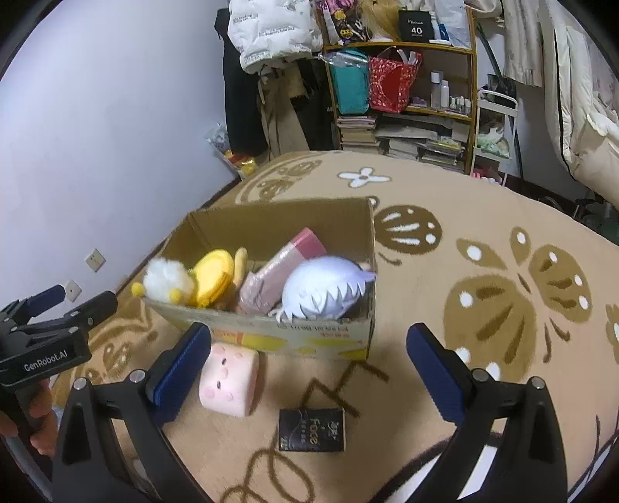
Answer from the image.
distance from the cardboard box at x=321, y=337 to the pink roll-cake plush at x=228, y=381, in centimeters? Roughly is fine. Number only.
10
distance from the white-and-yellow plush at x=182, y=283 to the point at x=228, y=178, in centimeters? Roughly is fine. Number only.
128
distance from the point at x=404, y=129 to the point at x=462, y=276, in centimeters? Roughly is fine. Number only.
99
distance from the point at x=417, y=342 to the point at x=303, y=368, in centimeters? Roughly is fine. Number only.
19
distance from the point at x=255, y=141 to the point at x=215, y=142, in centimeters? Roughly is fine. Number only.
21
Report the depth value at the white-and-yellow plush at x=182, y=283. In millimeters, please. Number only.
226
